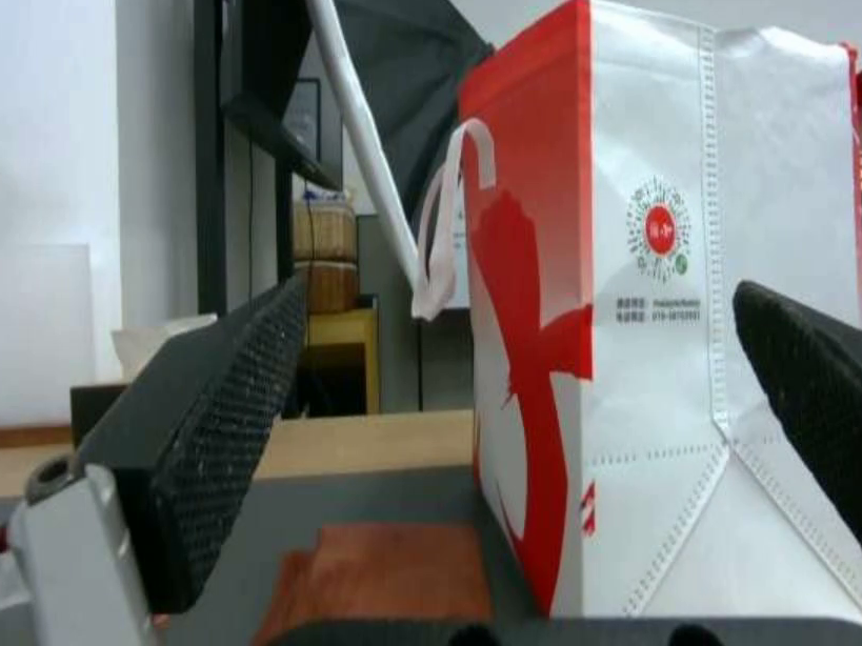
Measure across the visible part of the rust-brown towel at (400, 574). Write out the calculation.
Real size ≈ 15.7 cm
Edge pixels: (275, 588), (482, 565)
Apparent size = √((482 - 275)² + (588 - 565)²) = 208 px
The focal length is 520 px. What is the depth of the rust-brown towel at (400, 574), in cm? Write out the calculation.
Depth = focal length · real size / apparent size = 520 · 15.7 / 208 = 39.2 cm
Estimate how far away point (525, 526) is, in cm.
37.0
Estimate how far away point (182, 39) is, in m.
1.077
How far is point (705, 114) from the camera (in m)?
0.318
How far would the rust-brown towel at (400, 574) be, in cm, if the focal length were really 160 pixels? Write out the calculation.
Depth = focal length · real size / apparent size = 160 · 15.7 / 208 = 12.1 cm
